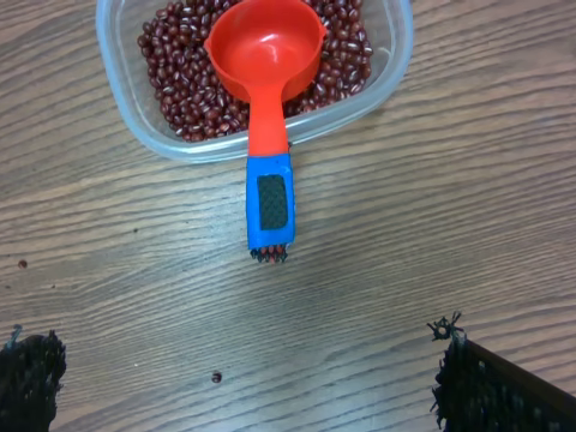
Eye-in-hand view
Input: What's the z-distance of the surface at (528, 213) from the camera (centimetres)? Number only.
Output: 28.0
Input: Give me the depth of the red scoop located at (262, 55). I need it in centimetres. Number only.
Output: 24.2
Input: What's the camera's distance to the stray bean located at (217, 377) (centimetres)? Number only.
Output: 28.1
